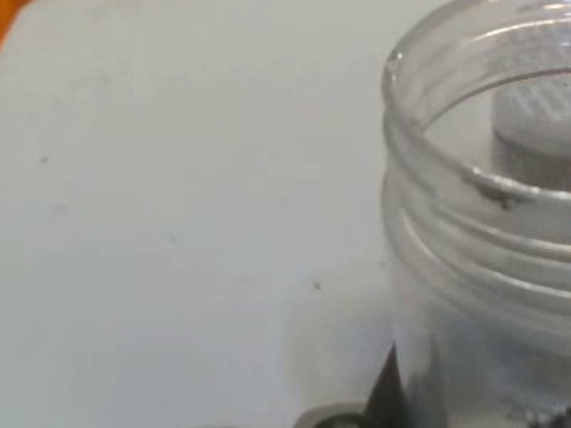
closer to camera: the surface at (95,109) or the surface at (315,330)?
the surface at (315,330)
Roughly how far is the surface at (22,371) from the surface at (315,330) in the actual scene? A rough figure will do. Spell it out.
one hundred thirteen millimetres
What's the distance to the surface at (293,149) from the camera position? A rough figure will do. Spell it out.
four hundred ninety-one millimetres
